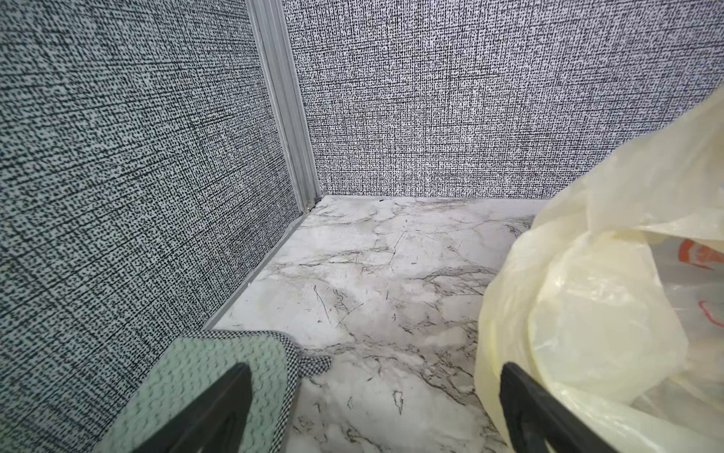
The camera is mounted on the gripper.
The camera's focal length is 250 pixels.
1. Figure out the depth difference between pixel x=579, y=162 and the closer pixel x=99, y=105
Roughly is fine.
Estimated 189 mm.
2. Figure out the depth difference between pixel x=303, y=42 and the closer pixel x=227, y=287
Roughly is fine.
Estimated 57 mm.
3. Figure out the depth difference between pixel x=223, y=105 and the closer pixel x=286, y=358
Roughly is fine.
Estimated 138 mm.
4. Give me the depth of pixel x=365, y=57. Roughly is fine.
It's about 418 mm away.
5. Length of the straight line joining pixel x=223, y=105 and pixel x=286, y=358? Roughly is fine.
About 327 mm apart.
6. What is the distance between pixel x=303, y=42 and pixel x=579, y=162, measured point to point? Roughly is fine.
My estimate is 495 mm.
7. How long would a straight line from pixel x=99, y=105 to pixel x=227, y=287 be? Roughly is fine.
I'd say 234 mm.
